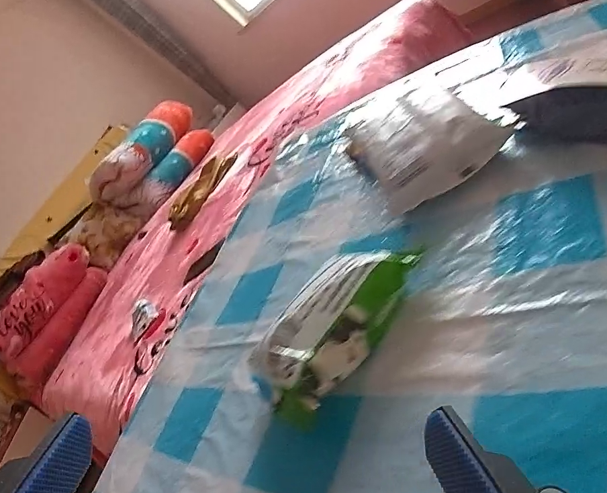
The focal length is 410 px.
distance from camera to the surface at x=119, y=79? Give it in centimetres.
282.2 centimetres
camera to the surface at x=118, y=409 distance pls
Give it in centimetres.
68.0 centimetres
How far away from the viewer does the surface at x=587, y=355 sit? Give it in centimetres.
12.1 centimetres
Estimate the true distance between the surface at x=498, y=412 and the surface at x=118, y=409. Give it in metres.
0.732 metres
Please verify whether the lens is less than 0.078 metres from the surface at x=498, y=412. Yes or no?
no
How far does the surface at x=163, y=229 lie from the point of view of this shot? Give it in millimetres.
1548 millimetres
